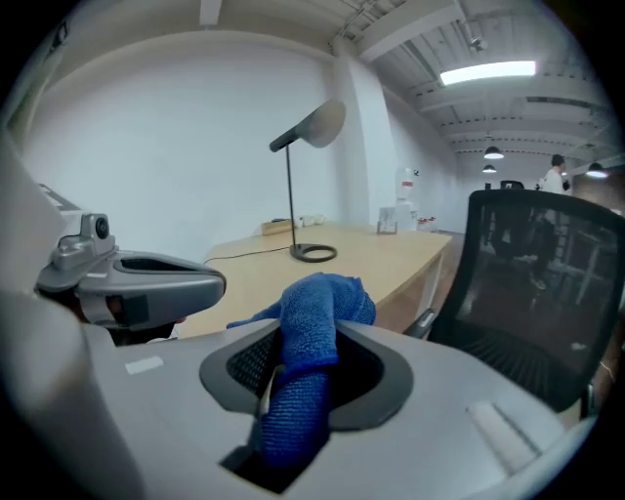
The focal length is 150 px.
1. Order the spot at (290, 363) and the spot at (228, 313) by distance to the camera: which is closest? Return JSON.
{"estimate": "spot at (290, 363)"}
2. In this image, which is closer: the spot at (309, 229) or the spot at (361, 204)? Return JSON.
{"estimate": "spot at (309, 229)"}
3. Any idea how far the spot at (339, 124) is from the spot at (228, 313) in mm? Return JSON.
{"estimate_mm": 604}
4. Straight-line distance, the spot at (309, 229) to the spot at (405, 187) in mm? Return JSON.
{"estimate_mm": 1632}
